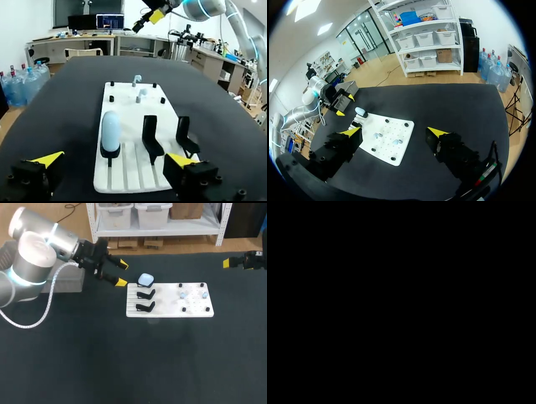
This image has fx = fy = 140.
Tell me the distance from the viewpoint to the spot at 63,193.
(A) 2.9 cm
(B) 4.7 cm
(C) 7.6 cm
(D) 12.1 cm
D
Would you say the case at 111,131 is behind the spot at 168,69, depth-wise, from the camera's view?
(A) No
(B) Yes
A
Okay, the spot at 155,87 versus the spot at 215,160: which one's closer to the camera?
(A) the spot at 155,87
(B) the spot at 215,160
B
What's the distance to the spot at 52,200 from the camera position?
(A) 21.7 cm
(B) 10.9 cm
B
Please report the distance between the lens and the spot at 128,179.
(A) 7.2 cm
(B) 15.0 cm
B
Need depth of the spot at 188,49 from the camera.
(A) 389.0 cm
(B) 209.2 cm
B
